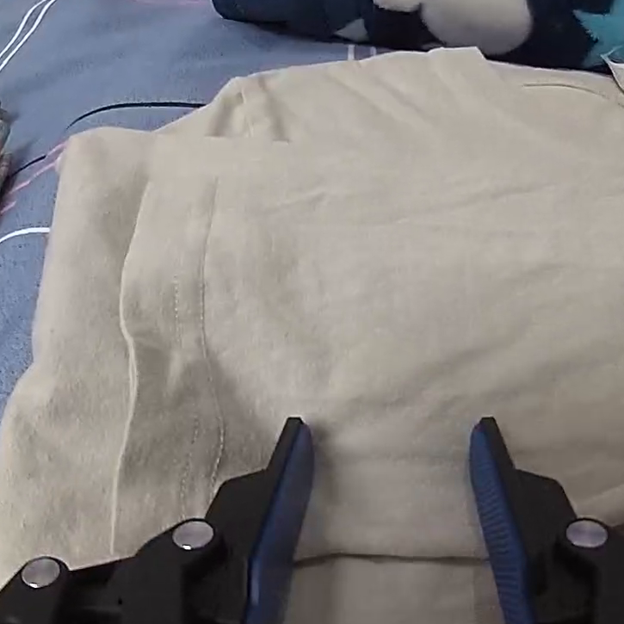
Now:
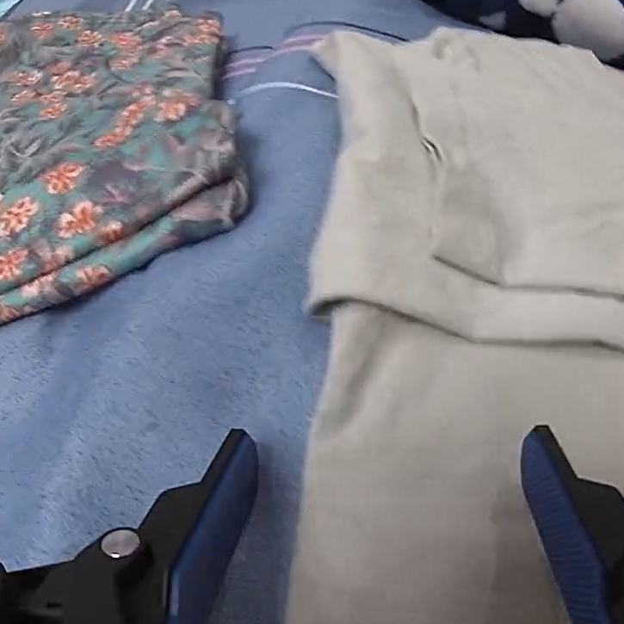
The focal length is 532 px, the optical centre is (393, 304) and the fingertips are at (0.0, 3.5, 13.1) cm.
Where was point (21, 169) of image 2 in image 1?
out of view
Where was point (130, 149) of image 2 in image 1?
out of view
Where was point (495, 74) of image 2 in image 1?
[307, 134]
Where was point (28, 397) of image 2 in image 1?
out of view
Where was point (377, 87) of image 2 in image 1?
[78, 242]
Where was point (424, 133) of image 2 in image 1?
[123, 325]
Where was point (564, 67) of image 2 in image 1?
[427, 88]
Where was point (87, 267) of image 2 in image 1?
out of view
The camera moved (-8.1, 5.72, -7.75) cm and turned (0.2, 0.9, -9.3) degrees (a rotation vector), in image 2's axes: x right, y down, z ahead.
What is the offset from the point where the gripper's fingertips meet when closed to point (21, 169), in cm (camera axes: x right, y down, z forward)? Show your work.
Match in image 1: out of view, so can't triangulate
Estimated depth ≈ 19.1 cm
Right of the camera ≈ -16.7 cm
Down from the camera ≈ -6.1 cm
From the fingertips = (right, down, depth) - fingertips = (-16.7, -6.1, 19.1) - (0.0, 3.5, 13.1) = (-16.7, -9.6, 6.0) cm
Between the fingers? no
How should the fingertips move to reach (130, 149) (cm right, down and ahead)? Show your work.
Match in image 1: out of view, so can't triangulate
Estimated depth ≈ 18.4 cm
Right of the camera ≈ -10.3 cm
Down from the camera ≈ -6.1 cm
From the fingertips = (right, down, depth) - fingertips = (-10.3, -6.1, 18.4) - (0.0, 3.5, 13.1) = (-10.3, -9.6, 5.3) cm
Between the fingers? no
